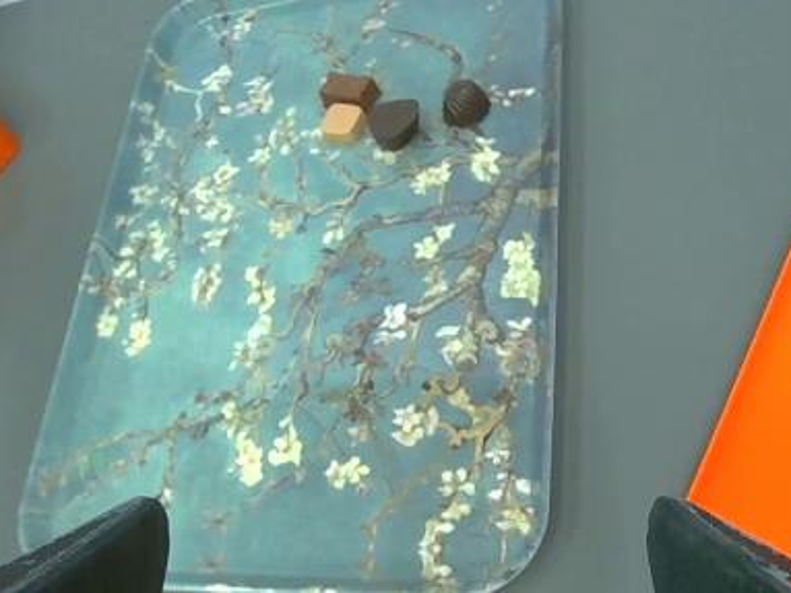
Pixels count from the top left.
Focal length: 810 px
Operator: How much do the fingers need to go left or right to get in line with the blossom-print tray @ (308, 360)? No need to be exact. Reply in plain English.
Robot: It comes to 63 mm to the left.
Operator: In the direction the gripper is pointing, how far off is the blossom-print tray @ (308, 360)? No need to be exact. Reply in plain English.
Robot: Roughly 240 mm ahead of the tips.
